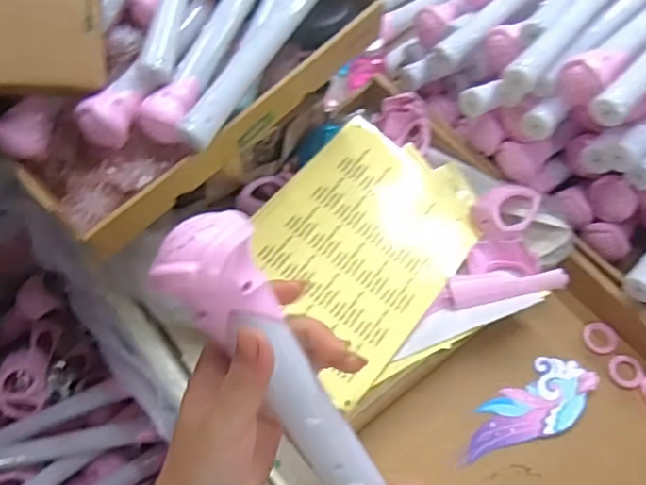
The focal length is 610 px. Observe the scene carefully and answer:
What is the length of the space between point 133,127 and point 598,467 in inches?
23.46

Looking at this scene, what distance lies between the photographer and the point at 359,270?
2.291 feet

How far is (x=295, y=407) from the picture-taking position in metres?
0.32

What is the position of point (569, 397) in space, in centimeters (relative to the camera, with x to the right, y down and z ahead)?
(27.1, 17.1, 68.0)

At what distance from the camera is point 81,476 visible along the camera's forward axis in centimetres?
84.7

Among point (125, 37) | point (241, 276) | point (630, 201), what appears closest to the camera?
point (241, 276)

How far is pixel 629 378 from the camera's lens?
2.281ft

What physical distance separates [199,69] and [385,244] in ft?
0.94

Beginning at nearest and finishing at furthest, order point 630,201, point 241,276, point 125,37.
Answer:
point 241,276 < point 125,37 < point 630,201

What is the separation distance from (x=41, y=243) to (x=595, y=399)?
2.238 feet

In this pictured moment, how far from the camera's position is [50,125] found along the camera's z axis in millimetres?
599

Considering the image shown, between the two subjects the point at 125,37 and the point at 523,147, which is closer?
the point at 125,37

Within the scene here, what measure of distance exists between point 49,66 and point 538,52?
0.49 meters

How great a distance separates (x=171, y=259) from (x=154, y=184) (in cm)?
32.0

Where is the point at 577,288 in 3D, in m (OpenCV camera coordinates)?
(0.310, 0.056, 0.754)

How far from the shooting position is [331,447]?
327mm

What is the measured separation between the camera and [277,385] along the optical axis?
0.31 meters

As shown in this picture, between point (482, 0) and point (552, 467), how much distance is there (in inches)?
21.59

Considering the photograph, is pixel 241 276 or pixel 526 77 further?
pixel 526 77

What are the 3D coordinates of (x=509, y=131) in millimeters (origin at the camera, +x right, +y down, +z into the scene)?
(223, -132, 738)

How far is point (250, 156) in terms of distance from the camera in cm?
70.7

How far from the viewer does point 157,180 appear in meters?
0.58

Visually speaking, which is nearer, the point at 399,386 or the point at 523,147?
the point at 399,386
